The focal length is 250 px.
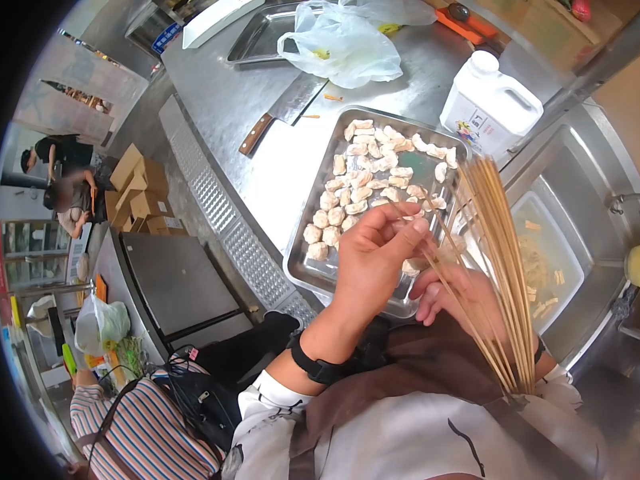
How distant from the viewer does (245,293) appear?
1.640 meters

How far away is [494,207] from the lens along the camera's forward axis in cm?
20.1

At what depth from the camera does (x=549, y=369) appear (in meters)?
0.200

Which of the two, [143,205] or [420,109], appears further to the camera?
[143,205]

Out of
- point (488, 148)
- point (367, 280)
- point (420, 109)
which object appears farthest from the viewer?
point (420, 109)

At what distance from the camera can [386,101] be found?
49.9 centimetres

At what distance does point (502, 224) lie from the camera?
0.197 metres

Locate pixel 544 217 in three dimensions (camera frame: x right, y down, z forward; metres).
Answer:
(0.670, -0.073, 0.514)

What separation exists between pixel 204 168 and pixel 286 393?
1869 millimetres

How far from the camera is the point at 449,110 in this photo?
1.248 feet

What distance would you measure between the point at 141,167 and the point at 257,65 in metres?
1.628

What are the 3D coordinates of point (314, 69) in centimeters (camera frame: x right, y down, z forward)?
(-3.0, -36.1, 43.7)

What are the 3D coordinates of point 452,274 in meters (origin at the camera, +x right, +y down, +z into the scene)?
(0.136, 0.036, 0.228)

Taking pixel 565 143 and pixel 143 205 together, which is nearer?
pixel 565 143

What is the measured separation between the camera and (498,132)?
30.9 cm

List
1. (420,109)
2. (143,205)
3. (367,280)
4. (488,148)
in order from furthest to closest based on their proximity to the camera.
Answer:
(143,205)
(420,109)
(488,148)
(367,280)

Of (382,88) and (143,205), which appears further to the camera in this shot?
(143,205)

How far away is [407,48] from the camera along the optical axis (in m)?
0.492

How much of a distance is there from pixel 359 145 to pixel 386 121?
8.6 centimetres

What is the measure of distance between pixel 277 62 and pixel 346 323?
730 mm

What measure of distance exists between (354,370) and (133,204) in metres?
1.994

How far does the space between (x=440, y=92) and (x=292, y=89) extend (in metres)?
0.374

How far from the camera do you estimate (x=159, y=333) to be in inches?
32.92
